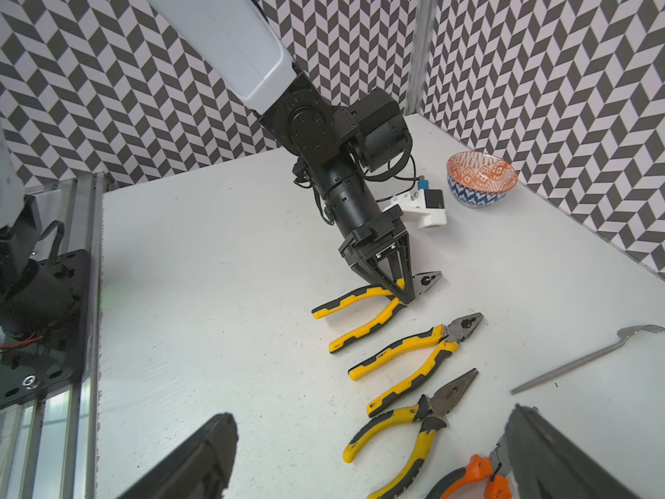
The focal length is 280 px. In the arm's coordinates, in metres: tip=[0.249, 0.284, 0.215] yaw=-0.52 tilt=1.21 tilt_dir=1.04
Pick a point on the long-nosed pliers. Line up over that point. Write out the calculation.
Long-nosed pliers: at (438, 406)
Where the gripper would land: (345, 490)
Error right in the picture ≈ 0.091 m
Error up in the picture ≈ 0.064 m
Picture right, in the arm's axes = (cos(yaw), sin(yaw)) = (cos(-0.52), sin(-0.52)) = (0.868, -0.497)
Picture up, in the arm's axes = (-sin(yaw), cos(yaw)) = (0.497, 0.868)
Move = error right × picture right + error up × picture up = 0.091 × (0.868, -0.497) + 0.064 × (0.497, 0.868) = (0.111, 0.010) m
Target = tip + move = (0.249, 0.284) + (0.111, 0.010) = (0.360, 0.294) m
Distance to move = √(0.111² + 0.010²) = 0.111 m
Lined up to begin with (within 0.02 m)? 0.111 ≥ 0.02, so no
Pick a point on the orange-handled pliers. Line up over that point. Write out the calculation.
Orange-handled pliers: at (473, 474)
Where the gripper would land: (345, 490)
Error right in the picture ≈ 0.111 m
Error up in the picture ≈ 0.011 m
Picture right, in the arm's axes = (cos(yaw), sin(yaw)) = (cos(-0.52), sin(-0.52)) = (0.868, -0.497)
Picture up, in the arm's axes = (-sin(yaw), cos(yaw)) = (0.497, 0.868)
Move = error right × picture right + error up × picture up = 0.111 × (0.868, -0.497) + 0.011 × (0.497, 0.868) = (0.102, -0.046) m
Target = tip + move = (0.249, 0.284) + (0.102, -0.046) = (0.351, 0.238) m
Distance to move = √(0.102² + (-0.046)²) = 0.112 m
Lined up to begin with (within 0.02 m)? 0.112 ≥ 0.02, so no
